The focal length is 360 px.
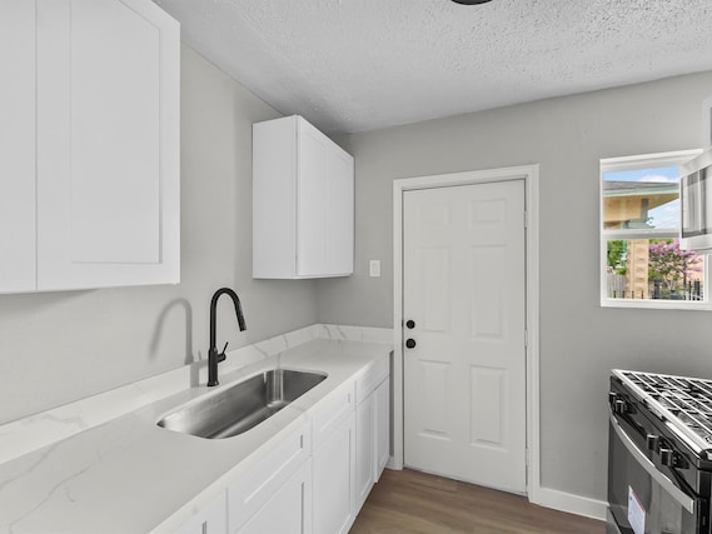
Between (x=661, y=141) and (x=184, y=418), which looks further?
(x=661, y=141)

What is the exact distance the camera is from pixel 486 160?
2.33m

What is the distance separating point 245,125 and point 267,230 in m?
0.61

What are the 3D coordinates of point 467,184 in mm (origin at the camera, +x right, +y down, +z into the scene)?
(749, -554, 2411)

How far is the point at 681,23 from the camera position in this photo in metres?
1.47

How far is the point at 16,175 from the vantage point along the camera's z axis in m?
0.84

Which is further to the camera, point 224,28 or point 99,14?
point 224,28

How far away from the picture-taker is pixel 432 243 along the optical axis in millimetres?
2501

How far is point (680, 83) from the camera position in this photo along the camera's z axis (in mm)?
1882

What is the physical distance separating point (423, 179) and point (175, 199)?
168cm

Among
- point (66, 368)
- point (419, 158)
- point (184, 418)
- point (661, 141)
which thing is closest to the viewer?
point (66, 368)

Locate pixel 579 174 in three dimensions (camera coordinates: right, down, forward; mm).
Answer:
(1309, -540, 2085)

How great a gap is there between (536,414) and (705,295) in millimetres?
1112

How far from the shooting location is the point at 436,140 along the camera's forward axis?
2.47 m

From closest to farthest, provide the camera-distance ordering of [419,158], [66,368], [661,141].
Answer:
[66,368], [661,141], [419,158]

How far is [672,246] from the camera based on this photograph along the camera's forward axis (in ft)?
6.59

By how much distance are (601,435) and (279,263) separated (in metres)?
2.09

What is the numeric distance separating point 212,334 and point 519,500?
6.90 ft

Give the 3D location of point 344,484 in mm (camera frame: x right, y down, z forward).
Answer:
(-55, 1100, 1831)

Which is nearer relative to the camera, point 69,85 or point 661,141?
point 69,85

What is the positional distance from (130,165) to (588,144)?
7.48ft

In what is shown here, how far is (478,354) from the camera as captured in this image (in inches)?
94.0

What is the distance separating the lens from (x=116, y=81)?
106 centimetres
